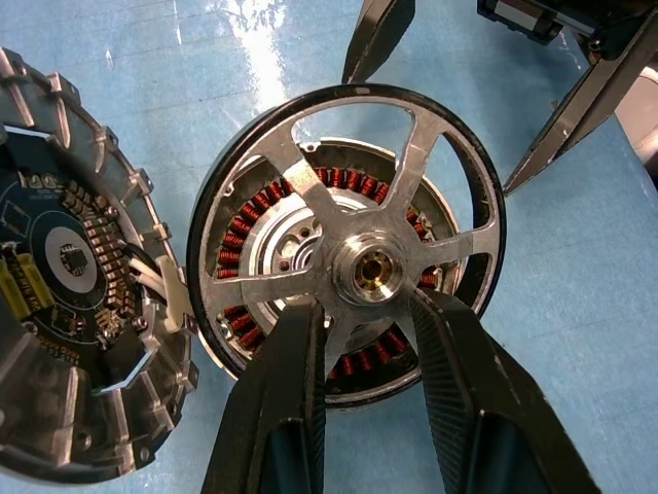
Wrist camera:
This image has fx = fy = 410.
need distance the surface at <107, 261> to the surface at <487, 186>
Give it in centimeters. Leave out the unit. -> 10.3
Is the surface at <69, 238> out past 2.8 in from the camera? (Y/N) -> Y.
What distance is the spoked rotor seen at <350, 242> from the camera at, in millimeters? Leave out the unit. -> 96
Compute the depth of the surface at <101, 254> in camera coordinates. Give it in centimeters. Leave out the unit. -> 10.6
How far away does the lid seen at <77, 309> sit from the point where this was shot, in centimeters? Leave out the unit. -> 9.1
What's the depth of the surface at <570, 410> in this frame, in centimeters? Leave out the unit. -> 15.6
